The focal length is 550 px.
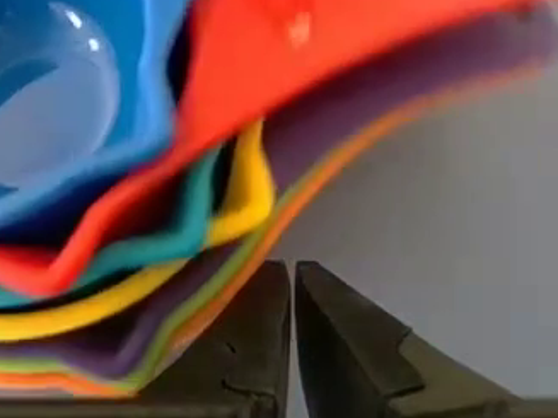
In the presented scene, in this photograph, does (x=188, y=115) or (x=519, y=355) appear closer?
(x=188, y=115)

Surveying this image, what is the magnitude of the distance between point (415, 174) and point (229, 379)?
0.321 feet

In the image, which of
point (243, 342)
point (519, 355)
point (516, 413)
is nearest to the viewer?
point (516, 413)

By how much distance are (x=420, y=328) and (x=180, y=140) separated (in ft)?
0.286

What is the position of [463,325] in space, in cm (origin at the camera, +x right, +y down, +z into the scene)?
(4.4, 2.8, 13.6)

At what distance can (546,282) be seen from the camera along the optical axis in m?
0.141

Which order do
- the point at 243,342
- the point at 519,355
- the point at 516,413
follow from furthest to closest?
the point at 519,355 > the point at 243,342 > the point at 516,413

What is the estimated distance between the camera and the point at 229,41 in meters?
0.075

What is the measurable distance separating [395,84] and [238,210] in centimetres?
4.0

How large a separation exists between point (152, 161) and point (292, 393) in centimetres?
7.7

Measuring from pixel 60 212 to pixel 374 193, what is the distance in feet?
0.295

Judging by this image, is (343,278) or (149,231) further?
(343,278)

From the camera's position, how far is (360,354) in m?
0.069

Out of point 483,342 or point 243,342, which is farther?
point 483,342

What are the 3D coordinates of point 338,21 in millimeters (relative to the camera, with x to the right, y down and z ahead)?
(8, -26, 77)

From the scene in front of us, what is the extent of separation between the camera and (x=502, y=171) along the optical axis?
148 millimetres

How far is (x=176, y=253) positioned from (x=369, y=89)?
46 millimetres

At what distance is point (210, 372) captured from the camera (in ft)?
0.207

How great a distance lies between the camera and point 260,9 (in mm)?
76

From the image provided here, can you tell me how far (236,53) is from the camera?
2.94 inches

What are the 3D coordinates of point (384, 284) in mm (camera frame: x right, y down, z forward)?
(26, 18, 138)

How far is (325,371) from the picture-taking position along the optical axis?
0.269 feet

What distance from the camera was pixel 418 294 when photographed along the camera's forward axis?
0.452 feet
